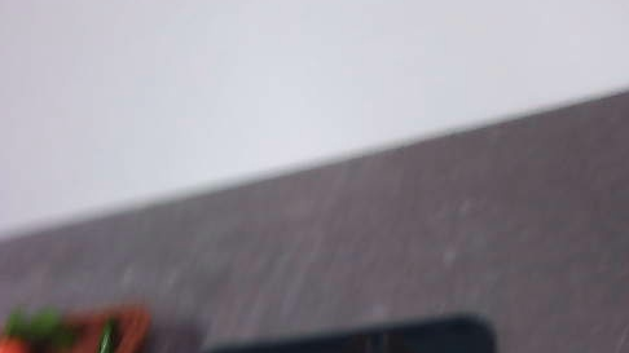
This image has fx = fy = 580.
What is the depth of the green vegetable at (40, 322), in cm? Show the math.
Real size ≈ 3.2 cm
Opposite edges: (38, 343), (42, 309)
Apparent size = √((42 − 38)² + (343 − 309)²) = 34 px
Distance = focal length × real size ÷ apparent size = 580 × 3.2 ÷ 34 = 54.6 cm
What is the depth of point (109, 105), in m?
0.857
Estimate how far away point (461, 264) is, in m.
0.544
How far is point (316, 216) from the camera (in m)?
0.707
